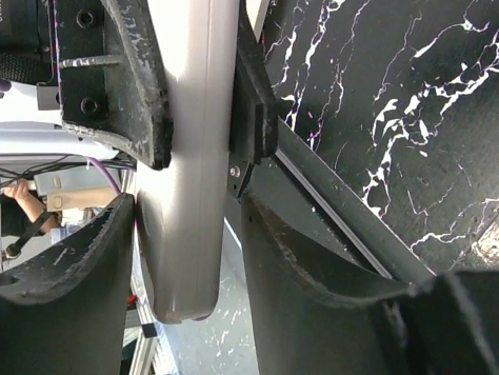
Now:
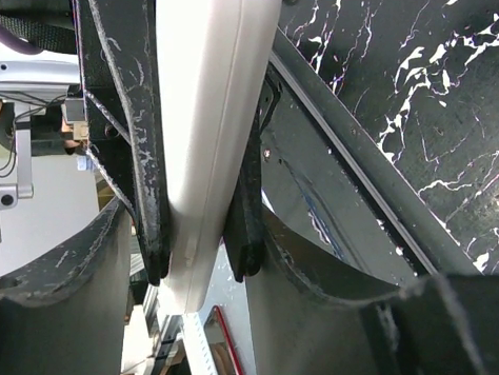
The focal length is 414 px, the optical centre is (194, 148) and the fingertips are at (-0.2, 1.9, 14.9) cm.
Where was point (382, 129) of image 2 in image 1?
[365, 183]
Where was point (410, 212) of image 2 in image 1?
[404, 268]
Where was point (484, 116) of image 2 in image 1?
[468, 164]
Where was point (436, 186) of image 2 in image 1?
[428, 240]
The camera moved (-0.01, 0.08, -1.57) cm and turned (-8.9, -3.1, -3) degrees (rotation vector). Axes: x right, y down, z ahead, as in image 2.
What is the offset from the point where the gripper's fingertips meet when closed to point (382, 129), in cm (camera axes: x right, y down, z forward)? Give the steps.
Same point in image 1: (365, 183)
Lens distortion: small
With the camera's turn undone = (365, 183) rotated by (8.9, 3.1, 3) degrees = (391, 128)
Disparity in x = 391 − 382 = 9 px, too small to triangulate
Estimated depth ≈ 34.0 cm
Right of the camera ≈ 15.6 cm
Down from the camera ≈ -1.6 cm
Offset = (right, down, depth) − fingertips = (15.6, -1.6, 34.0) − (-0.2, 1.9, 14.9) = (15.8, -3.5, 19.1) cm
Would closing now pinch that exact spot? no
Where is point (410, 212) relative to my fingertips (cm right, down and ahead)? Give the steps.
Same point in image 1: (404, 268)
Lens distortion: small, but the point shifts too little to triangulate reliably
Estimated depth ≈ 31.7 cm
Right of the camera ≈ 16.7 cm
Down from the camera ≈ 4.9 cm
Offset = (right, down, depth) − fingertips = (16.7, 4.9, 31.7) − (-0.2, 1.9, 14.9) = (16.9, 3.0, 16.8) cm
Would closing now pinch that exact spot? no
